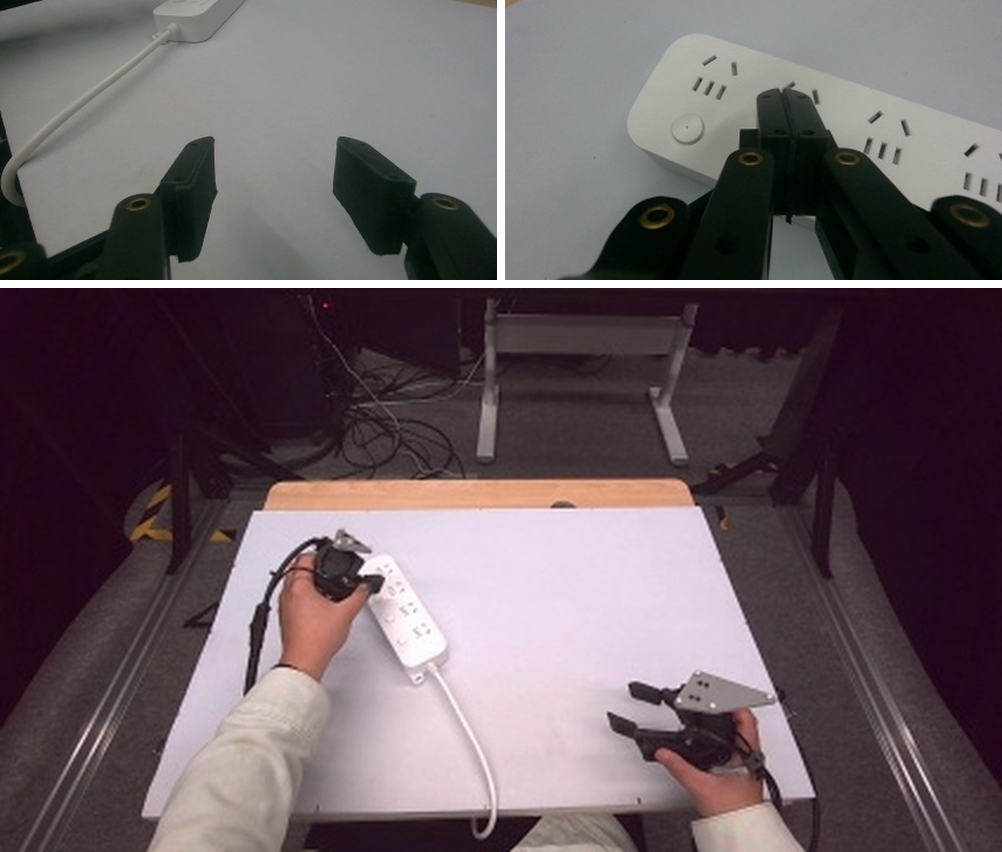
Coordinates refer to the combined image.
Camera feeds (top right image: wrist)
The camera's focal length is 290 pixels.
the round button at column 686, row 128 span across ... 0.015 m
the round button at column 686, row 128 depth ... 0.130 m
